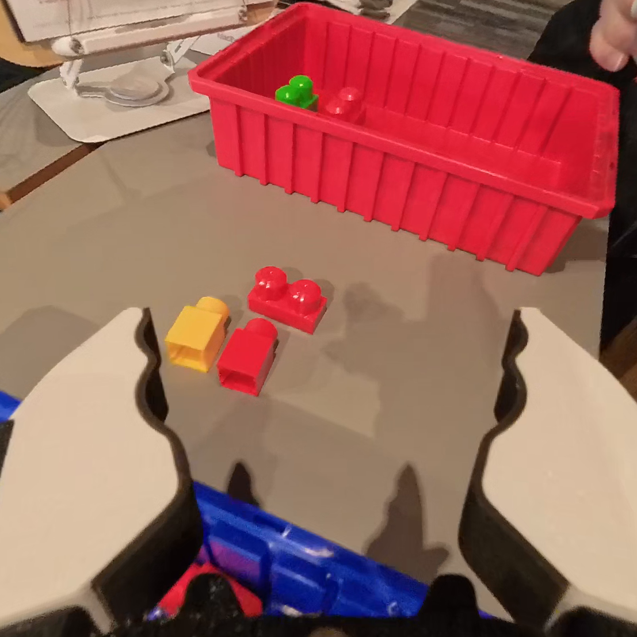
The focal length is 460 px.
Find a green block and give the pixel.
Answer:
(296,92)

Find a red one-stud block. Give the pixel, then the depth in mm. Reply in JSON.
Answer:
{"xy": [248, 355], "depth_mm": 350}

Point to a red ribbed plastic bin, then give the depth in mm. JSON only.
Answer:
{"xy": [411, 178], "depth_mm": 452}

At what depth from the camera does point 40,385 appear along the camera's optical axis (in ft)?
0.31

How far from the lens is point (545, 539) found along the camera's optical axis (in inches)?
2.45

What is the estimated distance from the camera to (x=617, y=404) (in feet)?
0.28

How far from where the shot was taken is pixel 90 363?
99mm

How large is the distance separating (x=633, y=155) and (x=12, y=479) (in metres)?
0.94

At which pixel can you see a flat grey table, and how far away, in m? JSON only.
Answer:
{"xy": [118, 237], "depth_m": 0.466}

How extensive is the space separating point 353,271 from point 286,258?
0.07m

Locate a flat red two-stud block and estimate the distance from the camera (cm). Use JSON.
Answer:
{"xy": [288, 298], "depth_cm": 40.3}

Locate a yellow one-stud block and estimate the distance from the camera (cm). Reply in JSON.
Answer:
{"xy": [197, 333], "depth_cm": 36.0}

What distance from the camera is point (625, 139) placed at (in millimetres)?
763

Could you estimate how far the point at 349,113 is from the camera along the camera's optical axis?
1.681 ft

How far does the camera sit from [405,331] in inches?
16.44

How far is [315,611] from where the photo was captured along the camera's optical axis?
0.760 ft

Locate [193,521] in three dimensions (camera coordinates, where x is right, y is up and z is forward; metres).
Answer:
(-0.020, -0.033, 0.074)

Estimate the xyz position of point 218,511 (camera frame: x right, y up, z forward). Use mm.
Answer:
(-45, -88, 209)
